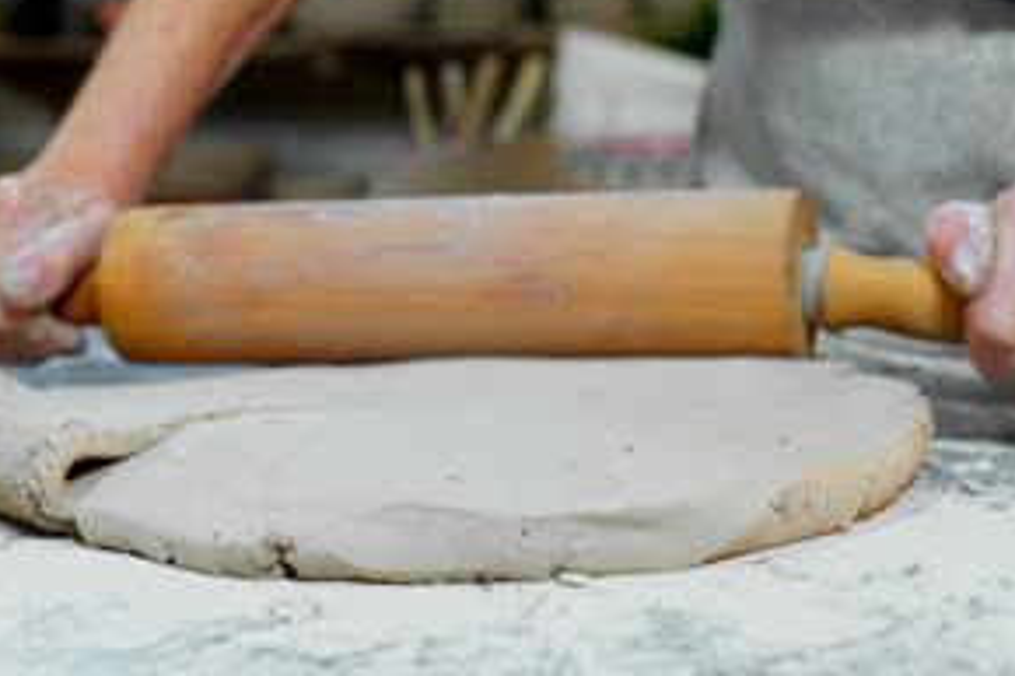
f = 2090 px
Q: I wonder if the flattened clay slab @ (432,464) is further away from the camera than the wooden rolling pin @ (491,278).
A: No
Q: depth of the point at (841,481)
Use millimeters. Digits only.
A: 742
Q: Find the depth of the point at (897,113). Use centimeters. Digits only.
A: 99.4
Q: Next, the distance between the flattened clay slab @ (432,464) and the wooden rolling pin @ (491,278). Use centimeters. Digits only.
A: 15.6
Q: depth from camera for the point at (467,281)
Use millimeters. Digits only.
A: 894
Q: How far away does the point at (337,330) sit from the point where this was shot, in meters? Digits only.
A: 0.912
